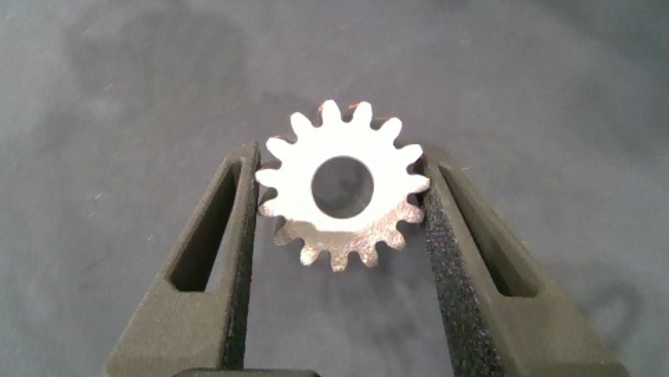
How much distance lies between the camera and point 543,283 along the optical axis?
0.082 m

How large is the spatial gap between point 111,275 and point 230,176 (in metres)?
0.104

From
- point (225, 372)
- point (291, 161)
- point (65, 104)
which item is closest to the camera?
point (225, 372)

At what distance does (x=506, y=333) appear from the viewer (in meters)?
0.073

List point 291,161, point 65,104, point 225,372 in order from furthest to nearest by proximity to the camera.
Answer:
1. point 65,104
2. point 291,161
3. point 225,372

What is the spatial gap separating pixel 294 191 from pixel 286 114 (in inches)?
2.87

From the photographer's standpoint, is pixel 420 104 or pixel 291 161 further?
pixel 420 104

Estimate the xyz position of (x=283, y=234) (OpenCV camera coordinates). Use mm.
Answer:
(-13, 11, 110)

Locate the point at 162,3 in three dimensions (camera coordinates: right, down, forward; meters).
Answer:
(-0.069, -0.074, 0.172)

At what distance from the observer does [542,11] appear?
0.577 ft

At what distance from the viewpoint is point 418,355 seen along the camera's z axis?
0.580 feet

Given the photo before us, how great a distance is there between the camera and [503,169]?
6.97 inches

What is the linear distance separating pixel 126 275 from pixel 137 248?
0.037 ft

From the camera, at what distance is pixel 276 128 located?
0.571 feet

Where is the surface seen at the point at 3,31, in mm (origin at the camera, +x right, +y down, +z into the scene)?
(-135, -64, 170)

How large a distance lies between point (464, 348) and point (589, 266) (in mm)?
115

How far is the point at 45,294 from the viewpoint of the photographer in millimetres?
173

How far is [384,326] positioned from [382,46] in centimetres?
10.8

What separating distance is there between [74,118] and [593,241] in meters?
0.208

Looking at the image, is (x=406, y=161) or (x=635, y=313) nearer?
(x=406, y=161)

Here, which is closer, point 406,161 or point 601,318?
point 406,161

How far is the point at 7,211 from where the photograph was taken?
0.563ft

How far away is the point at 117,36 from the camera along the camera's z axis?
171 millimetres
